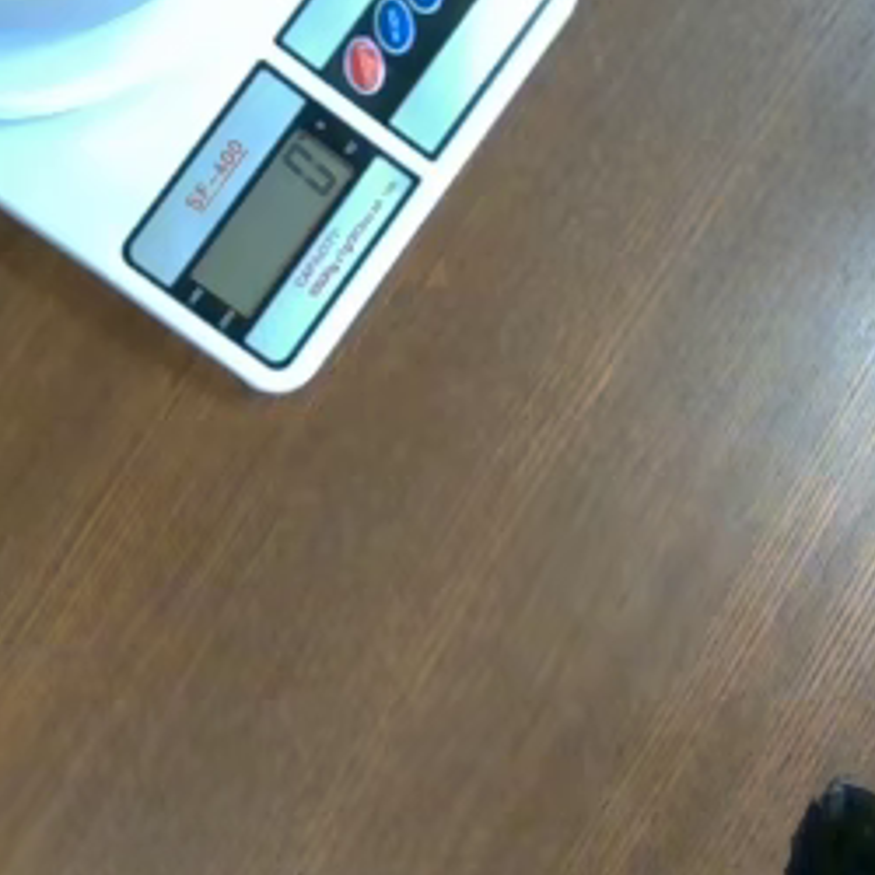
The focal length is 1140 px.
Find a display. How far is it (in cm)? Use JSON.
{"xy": [302, 183], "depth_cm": 31.5}
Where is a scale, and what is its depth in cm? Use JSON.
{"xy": [225, 138], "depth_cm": 31.2}
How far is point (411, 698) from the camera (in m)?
0.322
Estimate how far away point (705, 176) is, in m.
0.335
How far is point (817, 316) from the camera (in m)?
0.332
